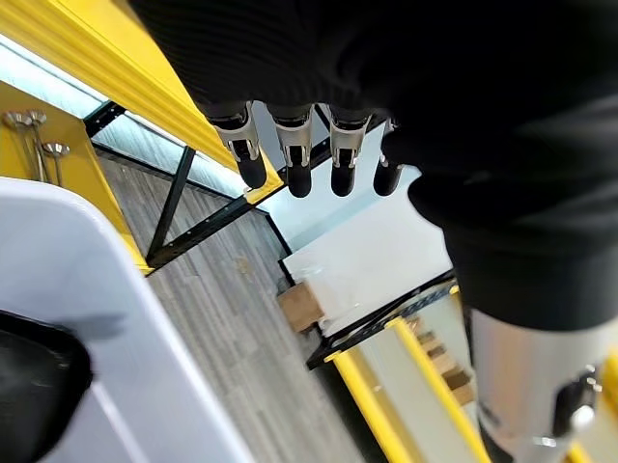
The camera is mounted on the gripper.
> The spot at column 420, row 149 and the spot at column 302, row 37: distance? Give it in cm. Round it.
3 cm
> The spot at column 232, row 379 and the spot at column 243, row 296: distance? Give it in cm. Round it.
35 cm
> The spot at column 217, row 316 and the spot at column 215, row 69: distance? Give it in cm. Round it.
104 cm
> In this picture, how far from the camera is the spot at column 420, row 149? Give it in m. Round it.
0.07 m
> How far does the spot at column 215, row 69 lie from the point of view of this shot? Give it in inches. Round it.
3 in
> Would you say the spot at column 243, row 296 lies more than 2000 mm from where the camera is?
no
